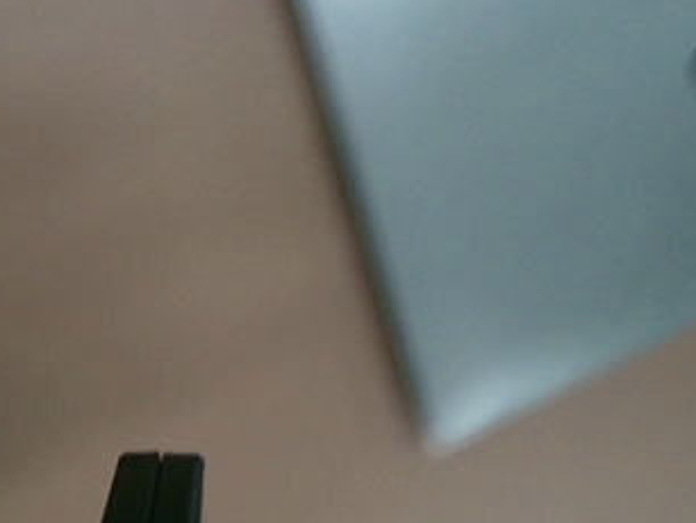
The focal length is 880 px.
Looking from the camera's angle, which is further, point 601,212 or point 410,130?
point 601,212

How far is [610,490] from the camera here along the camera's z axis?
403 mm

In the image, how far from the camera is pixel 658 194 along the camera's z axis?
0.356 m

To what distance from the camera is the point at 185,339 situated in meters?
0.298

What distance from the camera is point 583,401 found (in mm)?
381

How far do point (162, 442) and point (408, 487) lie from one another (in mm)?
103

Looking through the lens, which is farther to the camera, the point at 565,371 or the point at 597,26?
the point at 565,371

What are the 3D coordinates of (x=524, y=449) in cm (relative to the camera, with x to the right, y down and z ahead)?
(6.9, 7.4, 37.6)

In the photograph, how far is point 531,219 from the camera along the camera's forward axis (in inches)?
13.20

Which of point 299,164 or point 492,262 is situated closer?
point 299,164

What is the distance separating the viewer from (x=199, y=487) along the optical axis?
0.500 ft

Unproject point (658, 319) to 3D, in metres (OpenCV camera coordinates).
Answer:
(0.122, 0.022, 0.376)

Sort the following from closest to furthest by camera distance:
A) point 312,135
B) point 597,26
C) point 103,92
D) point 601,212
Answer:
point 103,92
point 312,135
point 597,26
point 601,212

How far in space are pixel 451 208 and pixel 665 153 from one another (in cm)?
9.2

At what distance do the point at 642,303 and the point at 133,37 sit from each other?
22.7 cm

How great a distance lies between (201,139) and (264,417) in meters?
0.105

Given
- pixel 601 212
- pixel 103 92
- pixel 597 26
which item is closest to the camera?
pixel 103 92

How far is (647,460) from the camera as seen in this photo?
0.406m

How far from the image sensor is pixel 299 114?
28.9 cm

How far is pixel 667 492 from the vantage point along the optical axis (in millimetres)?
418

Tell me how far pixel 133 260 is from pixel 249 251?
40 millimetres

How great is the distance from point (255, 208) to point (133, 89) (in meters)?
0.058

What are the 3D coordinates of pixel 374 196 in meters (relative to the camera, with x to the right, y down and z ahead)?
(0.008, -0.022, 0.305)
